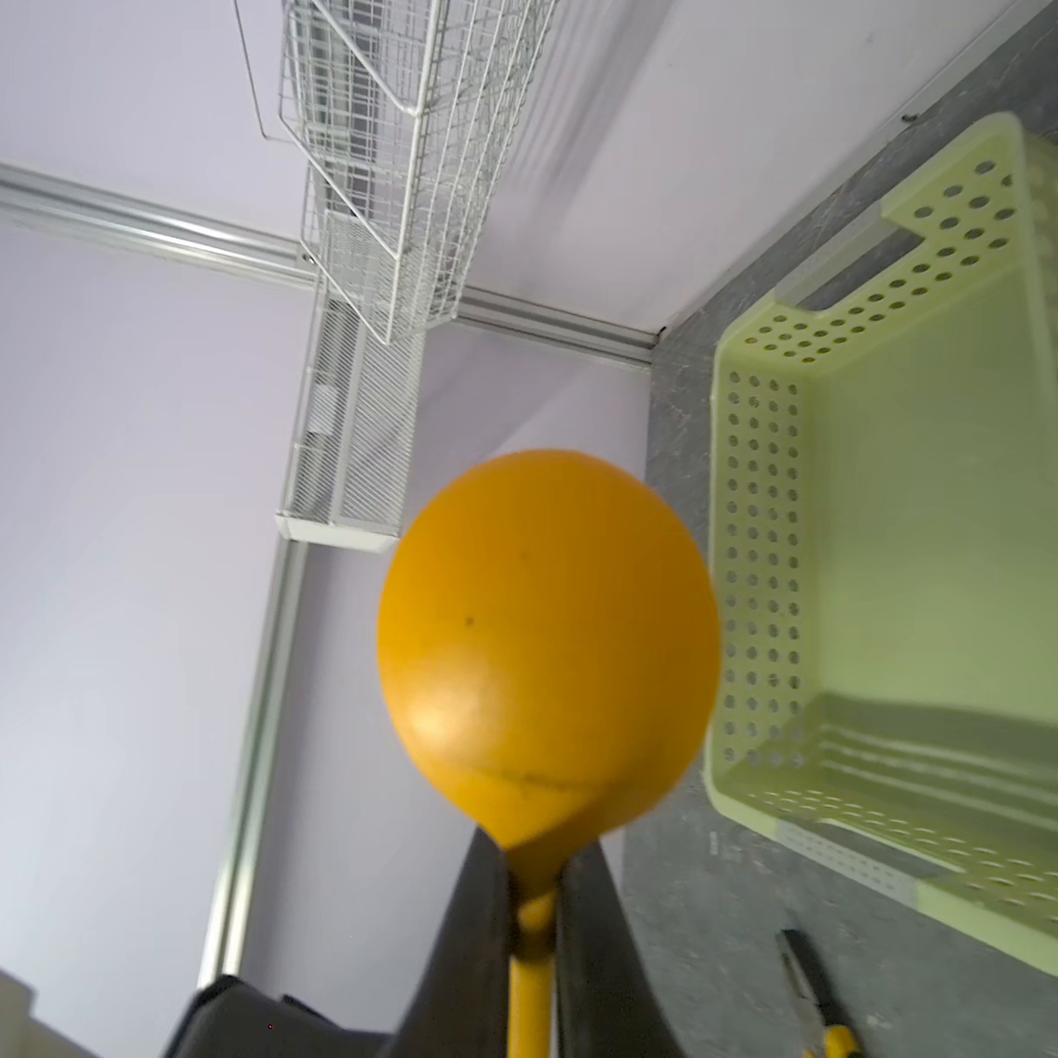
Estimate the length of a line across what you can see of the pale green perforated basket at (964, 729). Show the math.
Real size ≈ 29.6 cm
Opposite edges: (880, 202), (987, 942)
Size in pixels = sqrt((987 - 880)^2 + (942 - 202)^2) = 748 px
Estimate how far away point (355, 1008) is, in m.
0.580
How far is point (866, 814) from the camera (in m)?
0.322
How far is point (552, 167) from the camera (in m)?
0.517
